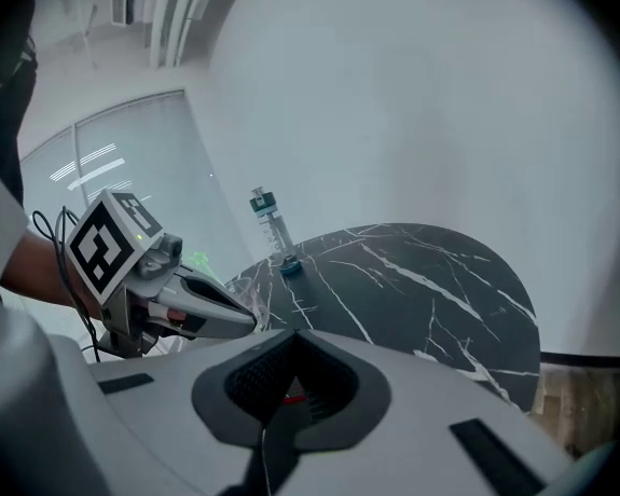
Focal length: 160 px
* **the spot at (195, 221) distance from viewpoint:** 1178 mm
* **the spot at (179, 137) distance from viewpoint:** 1026 mm
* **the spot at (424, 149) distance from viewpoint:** 450 mm
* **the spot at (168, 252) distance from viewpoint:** 131 mm
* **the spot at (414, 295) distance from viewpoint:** 239 mm
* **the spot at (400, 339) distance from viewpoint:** 182 mm
